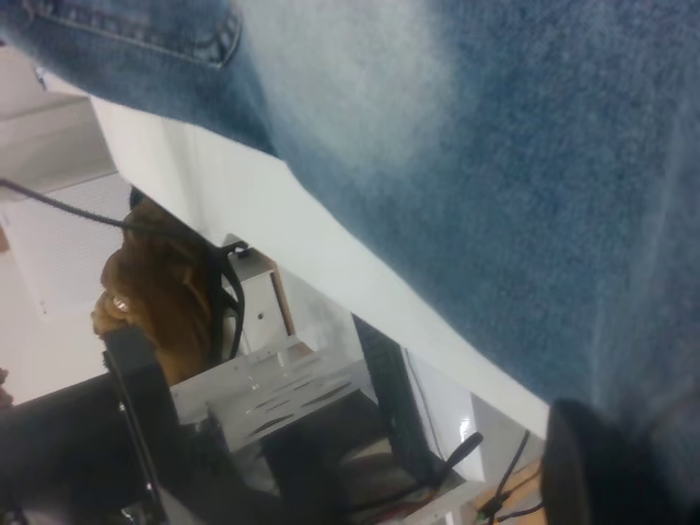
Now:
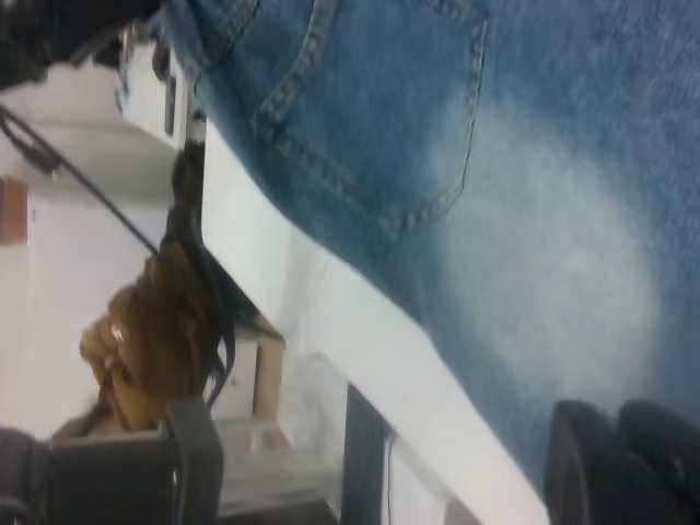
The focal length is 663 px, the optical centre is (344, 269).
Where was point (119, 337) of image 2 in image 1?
[123, 306]
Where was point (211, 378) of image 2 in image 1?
[230, 319]
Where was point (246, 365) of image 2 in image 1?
[265, 296]
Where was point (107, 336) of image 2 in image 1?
[113, 310]
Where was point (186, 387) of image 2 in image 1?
[204, 332]
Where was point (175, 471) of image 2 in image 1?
[120, 397]
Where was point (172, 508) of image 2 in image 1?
[132, 436]
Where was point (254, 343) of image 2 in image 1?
[265, 274]
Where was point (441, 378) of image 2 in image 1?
[312, 203]
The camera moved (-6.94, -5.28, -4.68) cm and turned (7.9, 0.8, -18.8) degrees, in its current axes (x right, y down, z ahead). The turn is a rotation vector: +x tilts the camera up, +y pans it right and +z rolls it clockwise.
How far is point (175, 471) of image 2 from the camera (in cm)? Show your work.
Same point in image 1: (120, 397)
Lens distortion: small
Corrected for the turn = (120, 397) rotated by (-7.9, -0.8, 18.8) degrees = (58, 409)
Shift in x = 58 − 175 = -117 px
Pixels from centre = 58 − 344 = -286 px
Depth = (focal length × move right − pixels from centre × move ahead) ÷ shift = (663 × (-6.94) − (-286) × (-4.68)) ÷ (-117) = (-4601.22 − 1338.48) ÷ (-117) = -5939.7 ÷ (-117) = 50.8 cm
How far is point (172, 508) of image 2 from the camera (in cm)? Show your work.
Same point in image 1: (132, 436)
Lens distortion: small
Corrected for the turn = (132, 436) rotated by (-7.9, -0.8, 18.8) degrees = (54, 453)
Shift in x = 54 − 172 = -118 px
Pixels from centre = 54 − 344 = -290 px
Depth = (focal length × move right − pixels from centre × move ahead) ÷ shift = (663 × (-6.94) − (-290) × (-4.68)) ÷ (-118) = (-4601.22 − 1357.2) ÷ (-118) = -5958.42 ÷ (-118) = 50.5 cm
